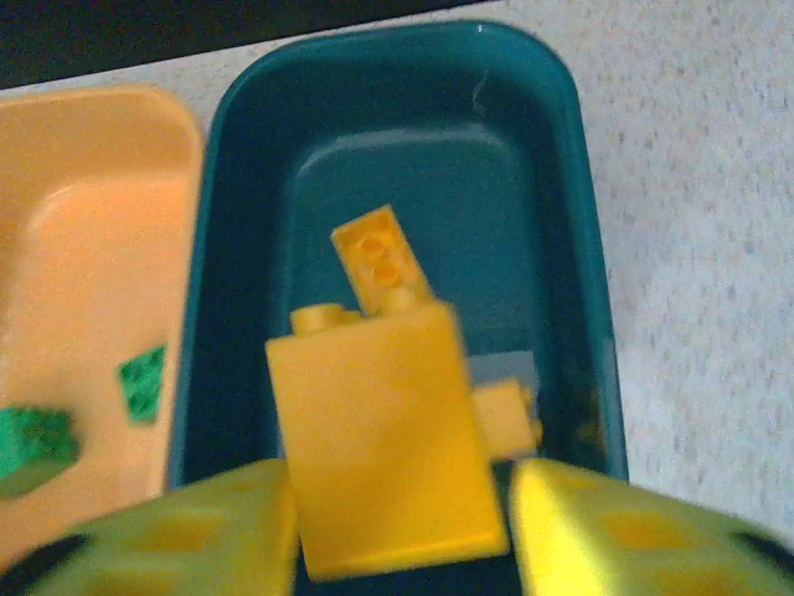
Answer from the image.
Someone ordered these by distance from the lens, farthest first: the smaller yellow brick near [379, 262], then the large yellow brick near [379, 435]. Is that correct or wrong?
correct

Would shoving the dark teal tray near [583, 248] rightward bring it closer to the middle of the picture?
no

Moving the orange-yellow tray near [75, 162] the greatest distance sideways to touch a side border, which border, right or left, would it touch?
right

